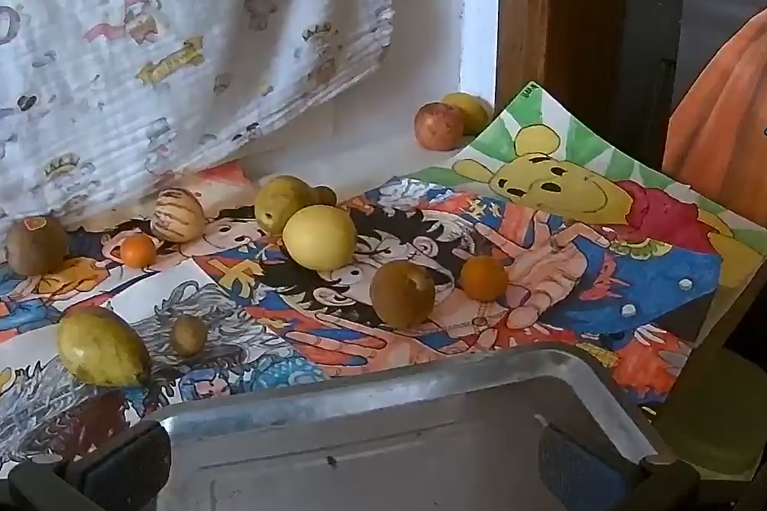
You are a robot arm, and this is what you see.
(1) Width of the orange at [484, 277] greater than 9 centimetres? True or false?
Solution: false
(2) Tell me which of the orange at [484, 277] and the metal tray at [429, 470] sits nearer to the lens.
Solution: the metal tray
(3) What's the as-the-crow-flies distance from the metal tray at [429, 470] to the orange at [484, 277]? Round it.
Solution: about 18 centimetres
